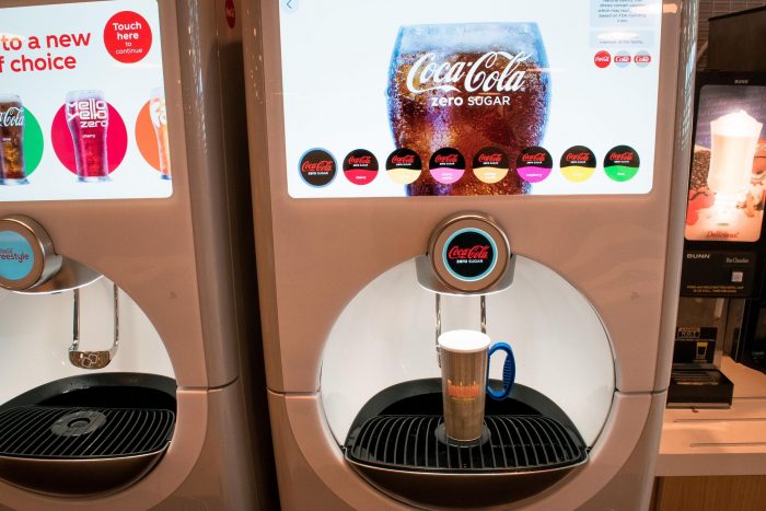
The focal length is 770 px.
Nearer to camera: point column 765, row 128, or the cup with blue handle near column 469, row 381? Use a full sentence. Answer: Comparing point column 765, row 128 and the cup with blue handle near column 469, row 381, the smaller distance from the camera belongs to the cup with blue handle near column 469, row 381.
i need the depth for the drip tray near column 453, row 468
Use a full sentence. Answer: In this image, the depth of the drip tray near column 453, row 468 is roughly 1.22 m.
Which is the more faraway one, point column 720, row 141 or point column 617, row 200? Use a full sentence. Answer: Between point column 720, row 141 and point column 617, row 200, the more distant from the lens is point column 720, row 141.
